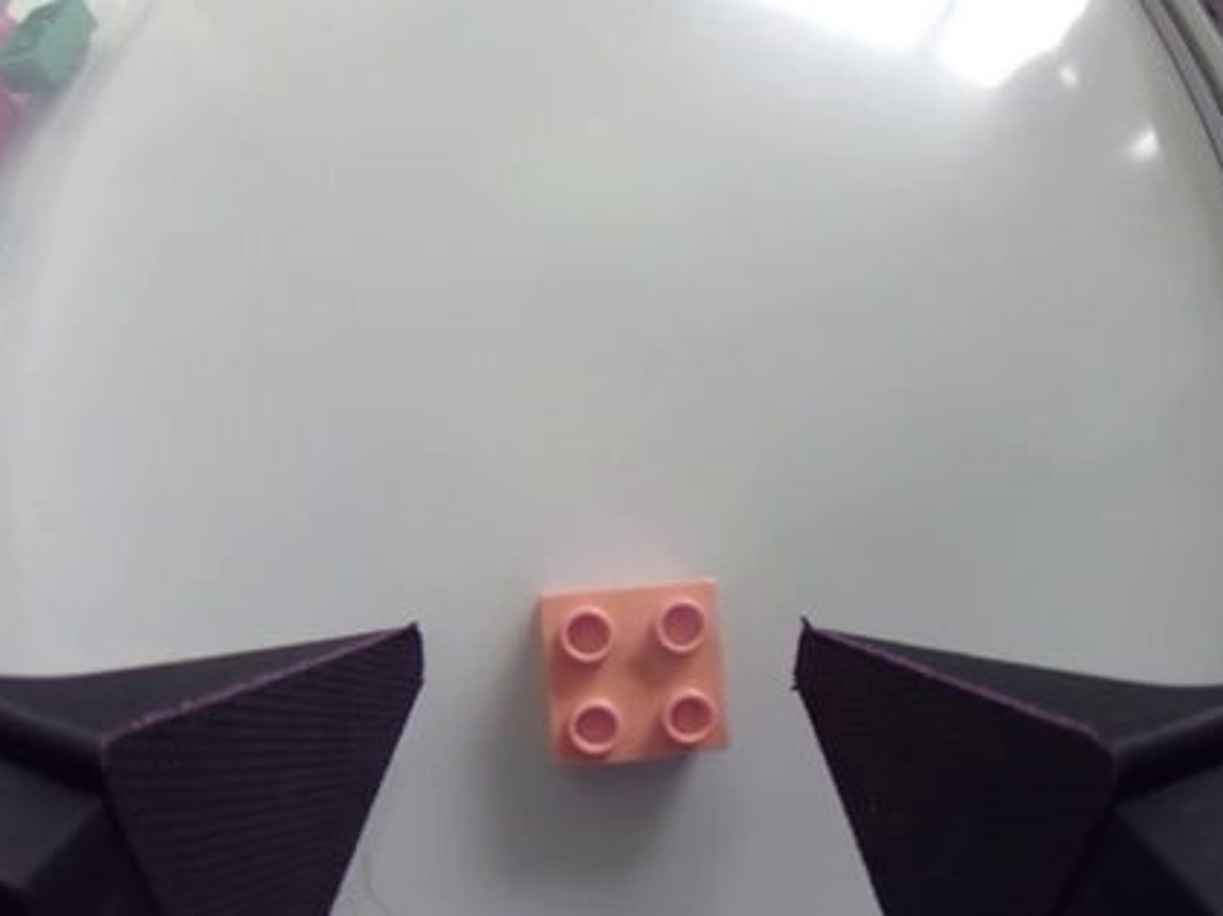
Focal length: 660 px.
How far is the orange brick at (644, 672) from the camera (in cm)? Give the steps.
Physical span ≈ 3.1 cm
Edge pixels: (542, 681), (724, 665)
Apparent span = √((724 - 542)² + (681 - 665)²) = 183 px
Depth = focal length × physical span / apparent span = 660 × 3.1 / 183 = 11.2 cm
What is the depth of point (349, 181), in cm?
14.5
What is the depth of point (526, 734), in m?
0.12
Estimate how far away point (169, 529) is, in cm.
12.6
